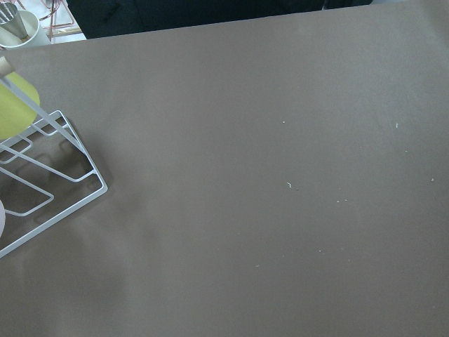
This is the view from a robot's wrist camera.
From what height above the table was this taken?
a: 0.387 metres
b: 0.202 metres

a

